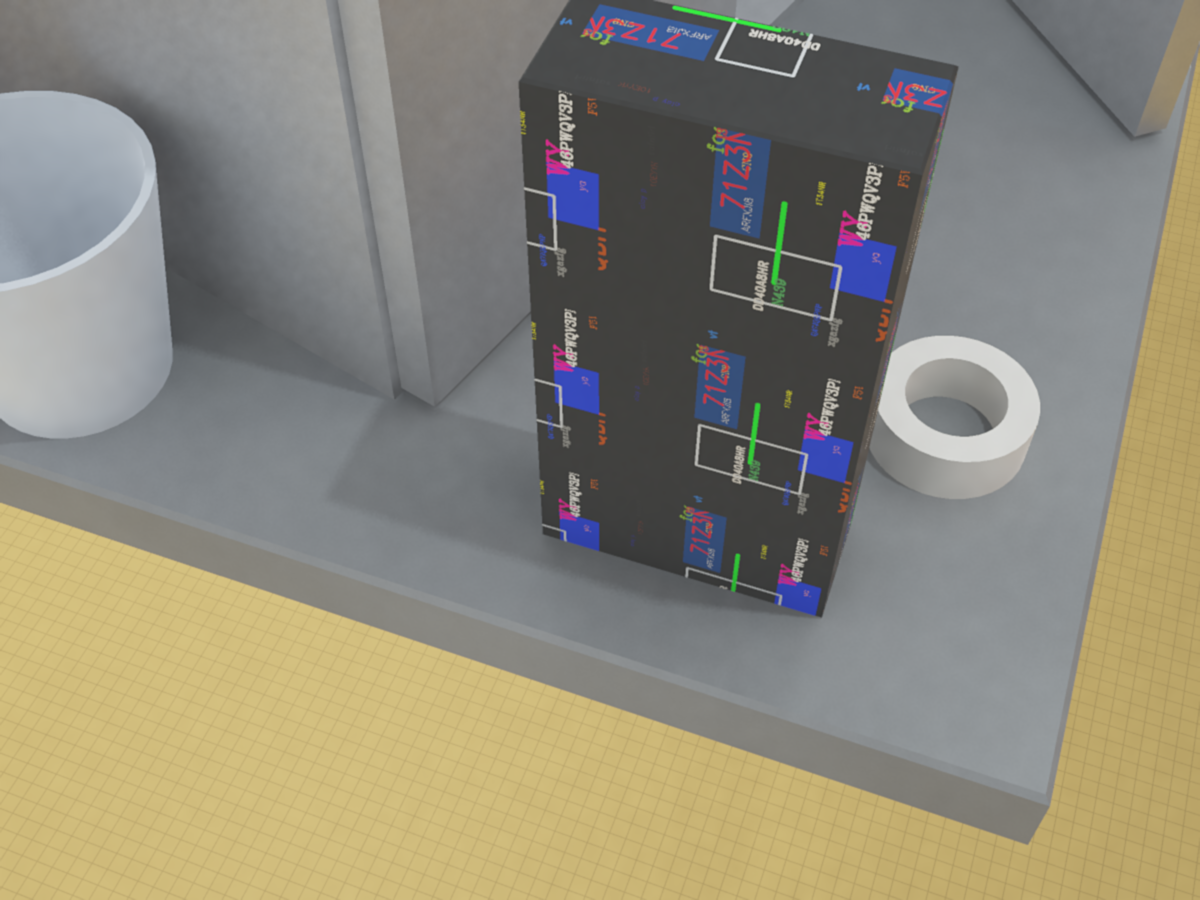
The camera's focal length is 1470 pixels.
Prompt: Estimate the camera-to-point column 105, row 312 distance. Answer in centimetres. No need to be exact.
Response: Roughly 43 cm

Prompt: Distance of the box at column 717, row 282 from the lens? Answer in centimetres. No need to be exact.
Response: Roughly 34 cm

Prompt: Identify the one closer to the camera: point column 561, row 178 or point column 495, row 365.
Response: Point column 561, row 178

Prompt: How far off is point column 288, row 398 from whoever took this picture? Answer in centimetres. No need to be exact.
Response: Roughly 48 cm

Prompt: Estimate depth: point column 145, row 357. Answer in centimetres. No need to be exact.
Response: Roughly 46 cm

